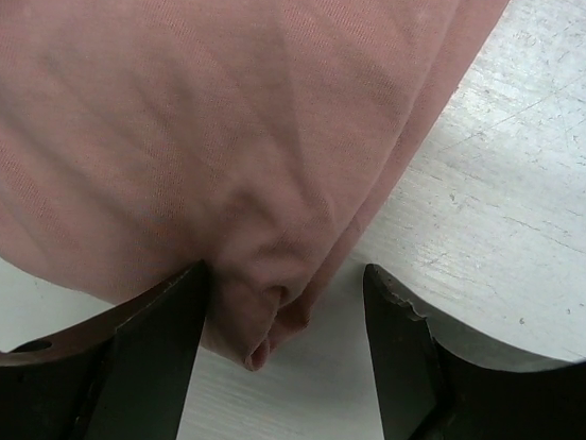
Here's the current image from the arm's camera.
Prompt: Any idea how far pixel (294,433) is from pixel (191,242)?
A) 5.2 inches
B) 3.7 inches
Response: B) 3.7 inches

Prompt: Distance of pixel (538,151) from the lens?
A) 7.8 inches
B) 3.5 inches
C) 2.4 inches
D) 5.2 inches
Response: D) 5.2 inches

Prompt: Please identify which of pixel (503,305) and pixel (294,433) is nearest the camera.
A) pixel (503,305)
B) pixel (294,433)
Response: A) pixel (503,305)

Prompt: From where this photo was taken, how far away is pixel (21,92)?
A) 2.5 inches
B) 20.6 inches
C) 10.1 inches
D) 5.0 inches
Response: D) 5.0 inches

